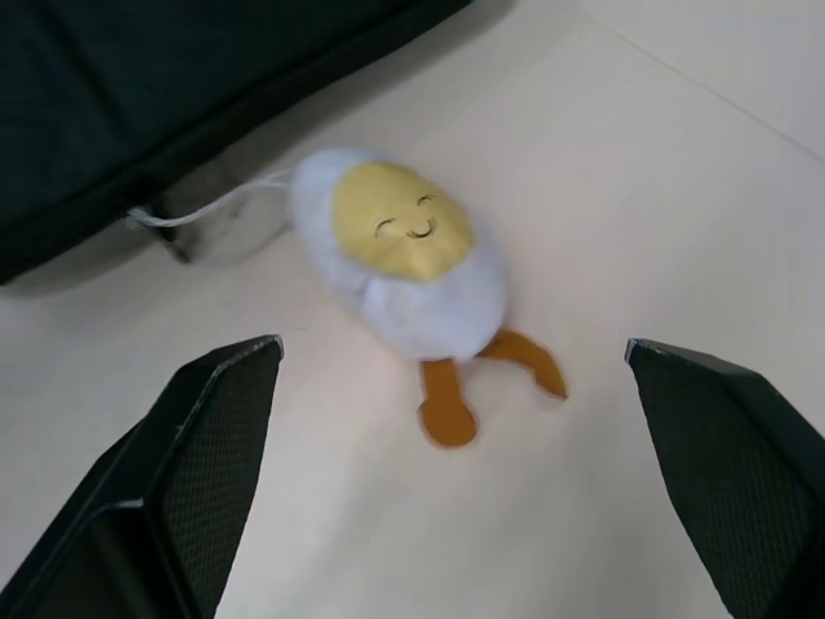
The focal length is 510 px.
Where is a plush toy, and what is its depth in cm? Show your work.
Pixel: (400, 252)
Edges: (368, 323), (491, 239)
Size in the image = √((491 − 368)² + (323 − 239)²) = 149 px
Actual size ≈ 5.2 cm
Distance = focal length × actual size / size in the image = 510 × 5.2 / 149 = 17.8 cm
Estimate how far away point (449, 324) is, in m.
0.17
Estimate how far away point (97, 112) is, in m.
0.16
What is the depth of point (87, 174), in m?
0.16
